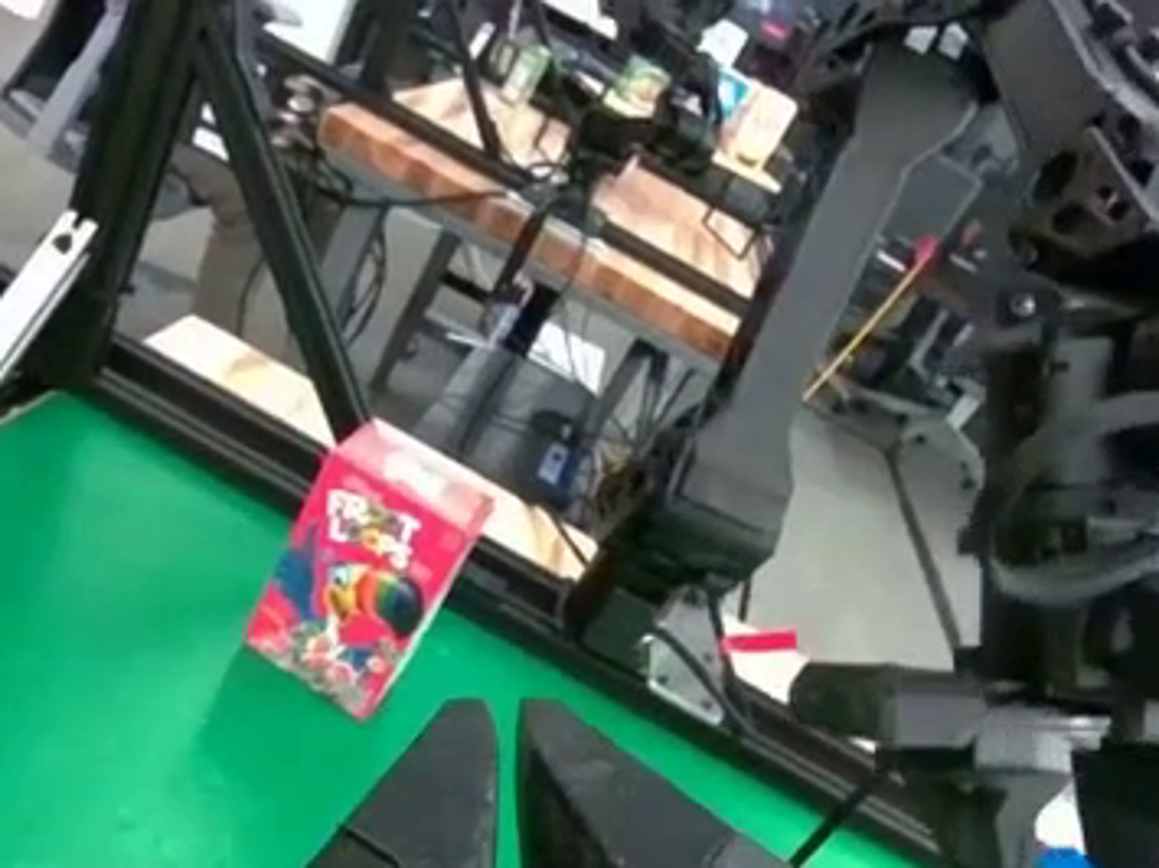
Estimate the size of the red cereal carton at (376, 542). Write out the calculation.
Physical size ≈ 12.6 cm
Endpoints: (301, 675), (429, 451)
Apparent size = √((429 - 301)² + (675 - 451)²) = 258 px
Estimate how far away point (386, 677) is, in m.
0.51
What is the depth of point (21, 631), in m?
0.47
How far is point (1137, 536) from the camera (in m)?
0.32
